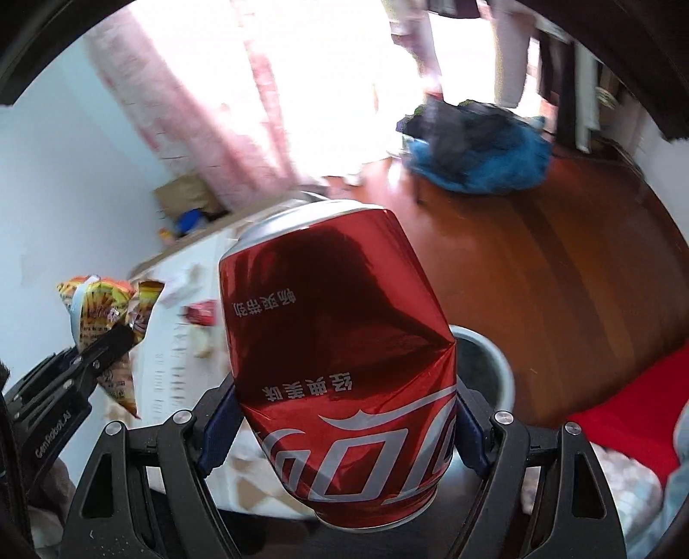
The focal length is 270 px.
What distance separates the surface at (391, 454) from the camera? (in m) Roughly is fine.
0.07m.
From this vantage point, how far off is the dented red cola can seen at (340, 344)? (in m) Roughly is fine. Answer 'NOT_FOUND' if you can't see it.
Around 0.08m.
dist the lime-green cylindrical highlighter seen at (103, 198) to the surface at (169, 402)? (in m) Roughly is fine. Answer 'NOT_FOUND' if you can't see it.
NOT_FOUND
